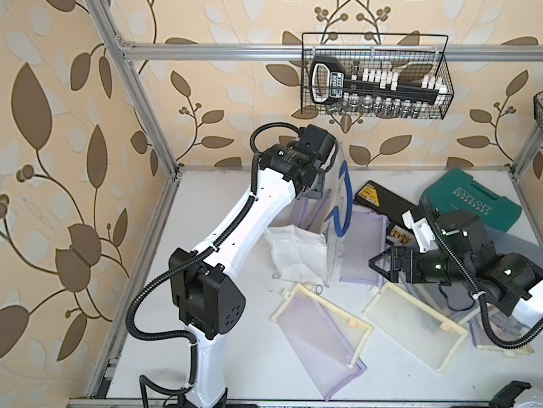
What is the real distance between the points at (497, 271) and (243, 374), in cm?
65.7
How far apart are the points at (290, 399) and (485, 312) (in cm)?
49.5
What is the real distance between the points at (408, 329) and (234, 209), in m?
0.567
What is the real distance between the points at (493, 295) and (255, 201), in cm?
37.4
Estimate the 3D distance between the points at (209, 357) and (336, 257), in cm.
49.9
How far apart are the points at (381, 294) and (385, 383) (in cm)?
20.9
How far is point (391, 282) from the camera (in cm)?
65.3
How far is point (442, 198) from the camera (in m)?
1.091
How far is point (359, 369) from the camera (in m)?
0.828
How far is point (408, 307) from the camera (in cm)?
90.8
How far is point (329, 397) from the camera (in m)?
0.788
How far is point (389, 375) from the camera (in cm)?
82.5
